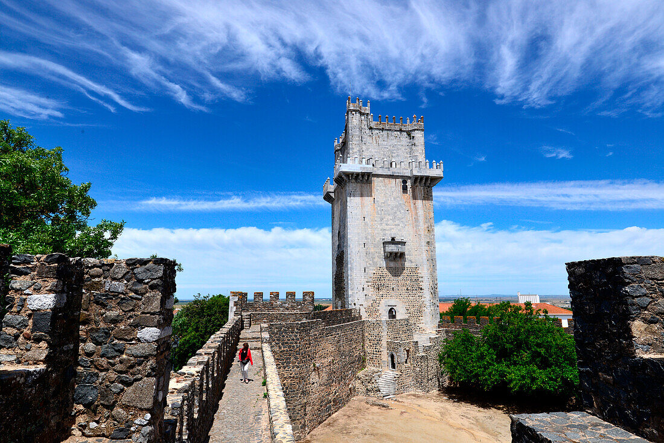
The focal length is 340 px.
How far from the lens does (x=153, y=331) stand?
338 cm

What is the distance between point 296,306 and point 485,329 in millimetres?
11820

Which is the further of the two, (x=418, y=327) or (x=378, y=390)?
(x=418, y=327)

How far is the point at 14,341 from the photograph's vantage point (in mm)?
2820

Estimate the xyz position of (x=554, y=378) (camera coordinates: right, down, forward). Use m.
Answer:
(11.65, 8.23, 17.91)

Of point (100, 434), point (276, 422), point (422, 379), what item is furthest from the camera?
point (422, 379)

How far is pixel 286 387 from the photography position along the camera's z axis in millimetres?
13625

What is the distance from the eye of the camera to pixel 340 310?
1970 cm

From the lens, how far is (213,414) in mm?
7988

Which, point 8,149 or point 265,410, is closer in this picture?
point 265,410

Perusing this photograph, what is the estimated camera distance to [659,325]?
3992 millimetres

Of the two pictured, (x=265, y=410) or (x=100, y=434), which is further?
(x=265, y=410)

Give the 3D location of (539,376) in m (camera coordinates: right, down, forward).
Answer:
(10.80, 8.07, 17.77)

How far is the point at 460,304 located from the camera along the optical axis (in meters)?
34.5

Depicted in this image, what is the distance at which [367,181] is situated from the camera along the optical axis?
2459 cm

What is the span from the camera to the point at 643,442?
375 centimetres

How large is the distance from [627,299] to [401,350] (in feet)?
60.5

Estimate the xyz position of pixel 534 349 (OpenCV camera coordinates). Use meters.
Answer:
(11.09, 6.99, 18.73)

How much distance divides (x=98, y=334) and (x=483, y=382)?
21.3 metres

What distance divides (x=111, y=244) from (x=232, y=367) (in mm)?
7506

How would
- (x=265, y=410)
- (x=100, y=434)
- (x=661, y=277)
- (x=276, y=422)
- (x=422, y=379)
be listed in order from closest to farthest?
(x=100, y=434) < (x=661, y=277) < (x=276, y=422) < (x=265, y=410) < (x=422, y=379)

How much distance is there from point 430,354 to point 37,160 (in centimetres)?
2286

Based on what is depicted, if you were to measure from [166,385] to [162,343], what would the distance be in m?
0.66
